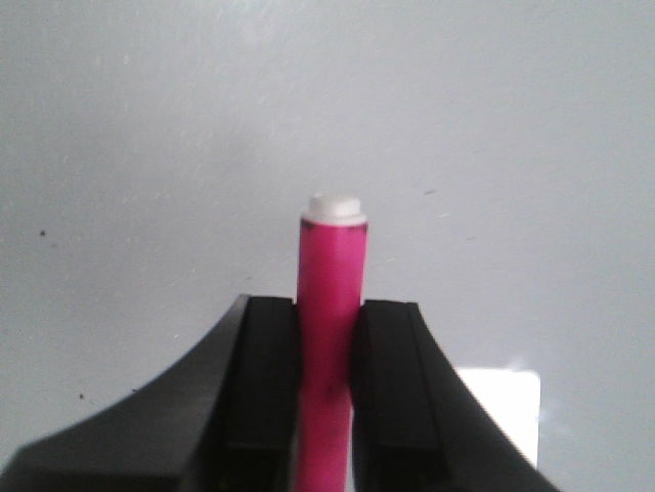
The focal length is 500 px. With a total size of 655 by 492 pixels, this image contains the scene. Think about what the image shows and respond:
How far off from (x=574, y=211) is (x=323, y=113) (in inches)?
4.08

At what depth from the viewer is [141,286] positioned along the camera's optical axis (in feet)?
0.59

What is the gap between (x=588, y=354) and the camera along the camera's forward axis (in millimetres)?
196

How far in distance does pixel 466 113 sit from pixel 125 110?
0.410 ft

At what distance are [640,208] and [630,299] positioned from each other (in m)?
0.04

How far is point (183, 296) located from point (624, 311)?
6.65 inches

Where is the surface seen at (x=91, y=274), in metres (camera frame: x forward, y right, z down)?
(0.179, -0.084, 0.018)

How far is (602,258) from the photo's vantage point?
196 mm

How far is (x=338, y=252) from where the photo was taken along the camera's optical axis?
0.334ft

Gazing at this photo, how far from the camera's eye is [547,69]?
7.59 inches

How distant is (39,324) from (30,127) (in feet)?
0.23

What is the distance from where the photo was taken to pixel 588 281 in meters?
0.20

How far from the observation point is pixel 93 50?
7.02 inches

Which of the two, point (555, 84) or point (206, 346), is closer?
point (206, 346)

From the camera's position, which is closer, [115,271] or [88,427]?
[88,427]

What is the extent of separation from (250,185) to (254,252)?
0.081 feet

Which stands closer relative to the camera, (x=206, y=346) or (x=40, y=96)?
(x=206, y=346)

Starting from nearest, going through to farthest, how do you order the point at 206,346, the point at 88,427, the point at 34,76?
1. the point at 88,427
2. the point at 206,346
3. the point at 34,76

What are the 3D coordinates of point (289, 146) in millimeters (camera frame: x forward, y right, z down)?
(185, -14, -28)

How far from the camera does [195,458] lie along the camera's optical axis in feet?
0.20

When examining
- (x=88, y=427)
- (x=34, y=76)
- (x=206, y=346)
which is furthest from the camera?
(x=34, y=76)

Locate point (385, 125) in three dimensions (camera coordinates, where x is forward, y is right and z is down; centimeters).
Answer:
(18.8, 2.1, -3.7)

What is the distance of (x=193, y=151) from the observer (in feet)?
0.60
